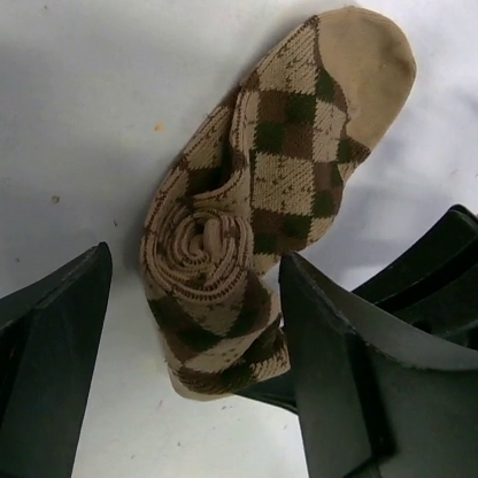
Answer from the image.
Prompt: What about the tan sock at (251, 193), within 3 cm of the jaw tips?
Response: nope

